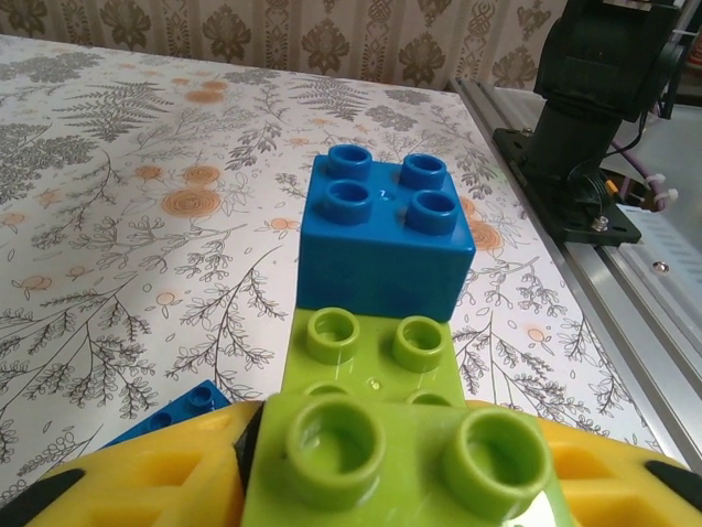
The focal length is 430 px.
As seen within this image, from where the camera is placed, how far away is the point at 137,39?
24.18 inches

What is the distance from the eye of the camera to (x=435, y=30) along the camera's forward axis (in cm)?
59.6

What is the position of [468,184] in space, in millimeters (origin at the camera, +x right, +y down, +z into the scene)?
(103, -68, 372)

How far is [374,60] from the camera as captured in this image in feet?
2.041

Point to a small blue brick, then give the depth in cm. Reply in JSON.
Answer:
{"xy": [180, 408], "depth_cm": 15.8}

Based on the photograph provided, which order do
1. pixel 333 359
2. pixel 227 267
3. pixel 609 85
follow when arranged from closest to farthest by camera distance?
pixel 333 359
pixel 227 267
pixel 609 85

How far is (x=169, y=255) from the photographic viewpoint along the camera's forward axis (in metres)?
0.253

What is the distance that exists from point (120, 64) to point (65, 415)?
48.2 cm

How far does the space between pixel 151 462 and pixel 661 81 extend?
1.216 feet

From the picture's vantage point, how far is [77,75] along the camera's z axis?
0.469 meters

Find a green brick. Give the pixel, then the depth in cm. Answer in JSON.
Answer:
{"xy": [395, 455], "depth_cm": 5.5}

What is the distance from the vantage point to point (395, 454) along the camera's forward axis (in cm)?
5.5

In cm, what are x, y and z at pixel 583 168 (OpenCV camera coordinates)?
(19.6, -8.0, 35.8)

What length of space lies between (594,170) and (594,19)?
0.119 metres

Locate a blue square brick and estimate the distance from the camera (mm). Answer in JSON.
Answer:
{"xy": [384, 235], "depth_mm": 77}

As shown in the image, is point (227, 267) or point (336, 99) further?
point (336, 99)

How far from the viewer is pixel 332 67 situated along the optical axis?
0.630 m

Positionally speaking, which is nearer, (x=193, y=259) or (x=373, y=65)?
(x=193, y=259)

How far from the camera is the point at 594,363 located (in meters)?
0.226

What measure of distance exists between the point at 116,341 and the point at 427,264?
0.179 metres
